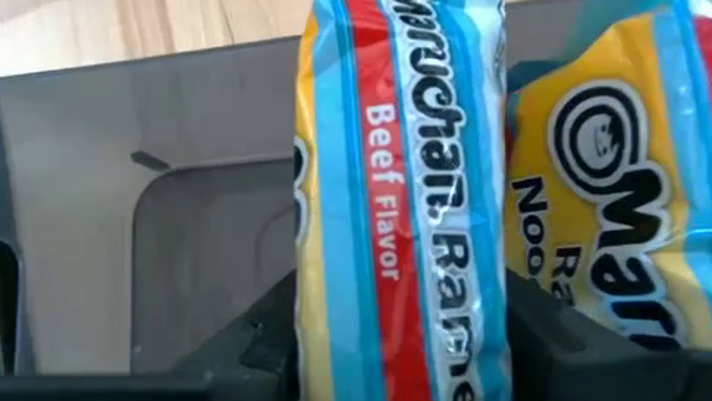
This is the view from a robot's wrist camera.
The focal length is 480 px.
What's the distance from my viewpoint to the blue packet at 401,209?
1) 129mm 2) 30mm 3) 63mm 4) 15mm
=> 3)
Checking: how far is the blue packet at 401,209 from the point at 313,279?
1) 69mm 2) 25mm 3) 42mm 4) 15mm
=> 4)
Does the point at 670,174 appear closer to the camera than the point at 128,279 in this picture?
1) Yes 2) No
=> 1)
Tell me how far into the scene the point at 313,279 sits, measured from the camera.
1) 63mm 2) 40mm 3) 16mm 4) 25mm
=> 1)
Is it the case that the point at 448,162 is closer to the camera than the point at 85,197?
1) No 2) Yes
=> 2)
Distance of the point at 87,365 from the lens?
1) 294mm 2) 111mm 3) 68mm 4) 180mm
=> 4)
